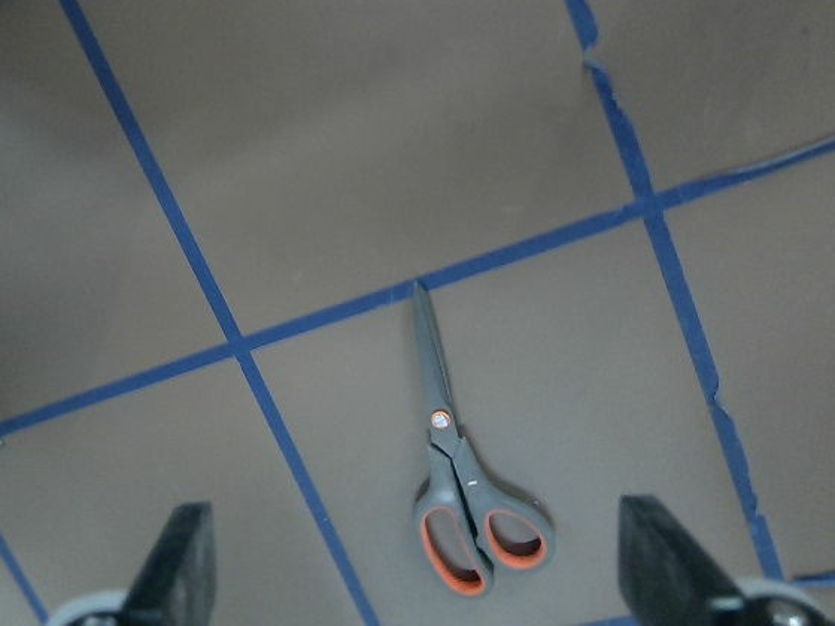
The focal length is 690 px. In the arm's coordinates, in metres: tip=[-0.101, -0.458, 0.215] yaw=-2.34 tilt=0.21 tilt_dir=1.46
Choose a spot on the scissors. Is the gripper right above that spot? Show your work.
Scissors: pixel (464, 483)
Where the gripper would land: (454, 282)
Gap right in the image ≈ 0.006 m
Gap up in the image ≈ -0.118 m
Image right, in the arm's axes = (cos(yaw), sin(yaw)) = (cos(-2.34), sin(-2.34)) = (-0.696, -0.718)
Image up, in the arm's axes = (-sin(yaw), cos(yaw)) = (0.718, -0.696)
Move = gap right × image right + gap up × image up = 0.006 × (-0.696, -0.718) + (-0.118) × (0.718, -0.696) = (-0.089, 0.078) m
Goal = tip + move = (-0.101, -0.458) + (-0.089, 0.078) = (-0.190, -0.380) m
Distance to move = √((-0.089)² + 0.078²) = 0.118 m
Lined up (within 0.02 m)? 0.118 ≥ 0.02, so no
